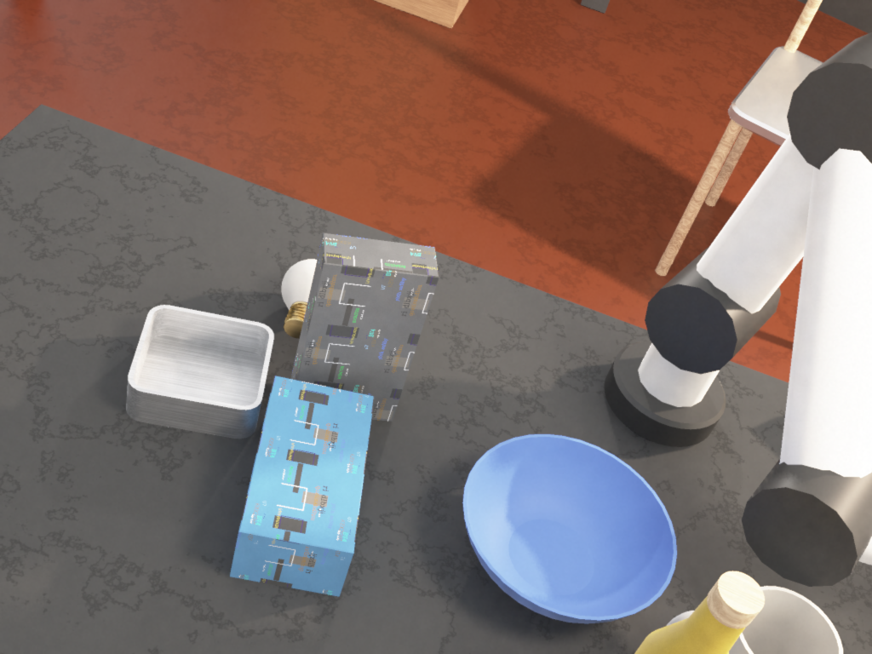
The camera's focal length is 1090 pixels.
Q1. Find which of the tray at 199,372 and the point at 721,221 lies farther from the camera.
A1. The more distant is the point at 721,221.

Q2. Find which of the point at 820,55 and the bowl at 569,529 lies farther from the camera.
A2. The more distant is the point at 820,55.

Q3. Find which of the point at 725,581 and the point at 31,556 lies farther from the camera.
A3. The more distant is the point at 31,556.

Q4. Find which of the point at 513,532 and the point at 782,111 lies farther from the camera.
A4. The more distant is the point at 782,111.

